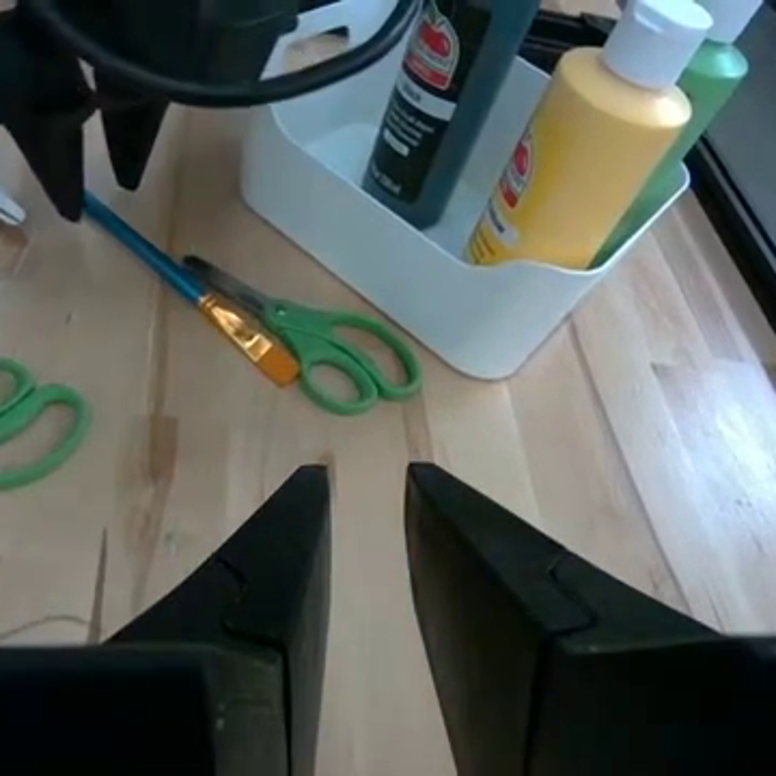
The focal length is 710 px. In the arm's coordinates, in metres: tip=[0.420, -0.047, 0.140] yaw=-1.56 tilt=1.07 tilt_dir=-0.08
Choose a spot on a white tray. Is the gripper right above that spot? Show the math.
White tray: pixel (449, 302)
Where the gripper would land: (263, 747)
Error right in the image ~ 0.069 m
Error up in the image ~ 0.173 m
Image right, in the arm's axes = (cos(yaw), sin(yaw)) = (cos(-1.56), sin(-1.56)) = (0.011, -1.000)
Image up, in the arm's axes = (-sin(yaw), cos(yaw)) = (1.000, 0.011)
Move = error right * image right + error up * image up = 0.069 * (0.011, -1.000) + 0.173 * (1.000, 0.011) = (0.174, -0.067) m
Target = tip + move = (0.420, -0.047) + (0.174, -0.067) = (0.594, -0.114) m
Length of the move = sqrt(0.174**2 + (-0.067)**2) = 0.186 m
Lined up (within 0.02 m)? 0.186 >= 0.02, so no
